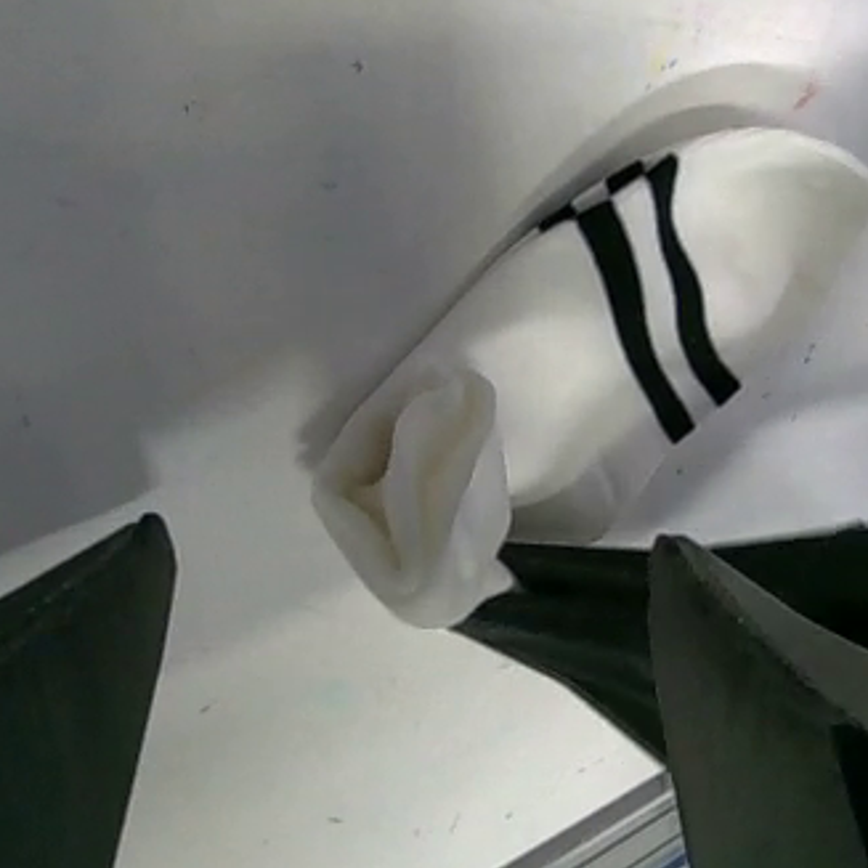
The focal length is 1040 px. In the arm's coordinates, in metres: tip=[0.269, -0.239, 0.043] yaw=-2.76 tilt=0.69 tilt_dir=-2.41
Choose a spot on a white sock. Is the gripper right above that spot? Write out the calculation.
White sock: at (622, 322)
Going straight down, the gripper lands at: (282, 429)
Error right in the image ≈ 0.073 m
Error up in the image ≈ -0.003 m
Image right, in the arm's axes = (cos(yaw), sin(yaw)) = (cos(-2.76), sin(-2.76)) = (-0.928, -0.372)
Image up, in the arm's axes = (-sin(yaw), cos(yaw)) = (0.372, -0.928)
Move = error right · image right + error up · image up = 0.073 · (-0.928, -0.372) + (-0.003) · (0.372, -0.928) = (-0.069, -0.024) m
Target = tip + move = (0.269, -0.239) + (-0.069, -0.024) = (0.200, -0.263) m
Distance to move = √((-0.069)² + (-0.024)²) = 0.073 m
Lined up (within 0.02 m)? 0.073 ≥ 0.02, so no
